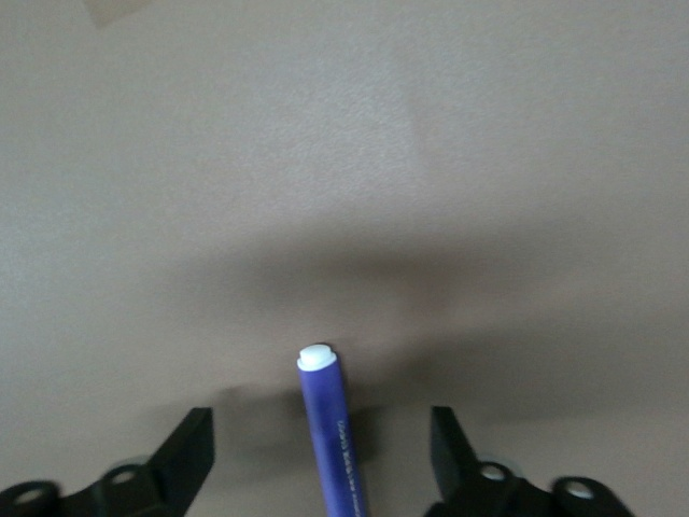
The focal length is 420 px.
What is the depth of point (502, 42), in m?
0.143
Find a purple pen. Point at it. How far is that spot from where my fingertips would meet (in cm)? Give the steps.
Where the fingertips would meet: pixel (321, 421), depth ≈ 16.4 cm
Purple pen: pixel (327, 425), depth ≈ 15.8 cm
Ahead = object depth - fingertip depth = 15.8 - 16.4 = -0.6 cm
Right of the fingertips ≈ 0.3 cm
Down from the fingertips ≈ 0.0 cm
Total distance = √(ahead² + right² + down²) = √((-0.6)² + 0.3² + 0.0²) = 0.7 cm
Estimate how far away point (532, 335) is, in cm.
15.8
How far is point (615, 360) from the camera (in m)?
0.157
